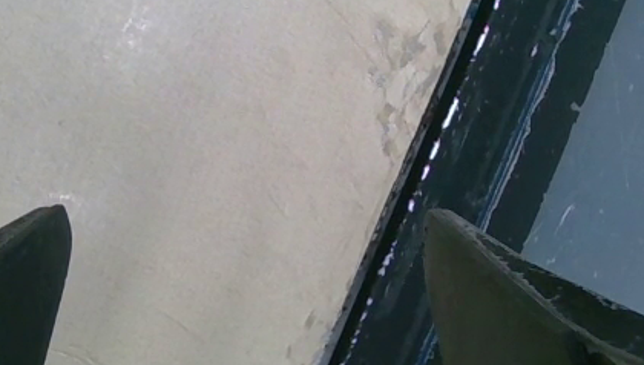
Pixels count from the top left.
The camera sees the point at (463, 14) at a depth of 14.6in.
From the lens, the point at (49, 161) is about 10.0in away.
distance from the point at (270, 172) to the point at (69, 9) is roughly 4.8in
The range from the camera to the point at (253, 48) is 11.7in.
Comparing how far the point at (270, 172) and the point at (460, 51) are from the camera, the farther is the point at (460, 51).
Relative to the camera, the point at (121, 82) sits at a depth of 10.4in.
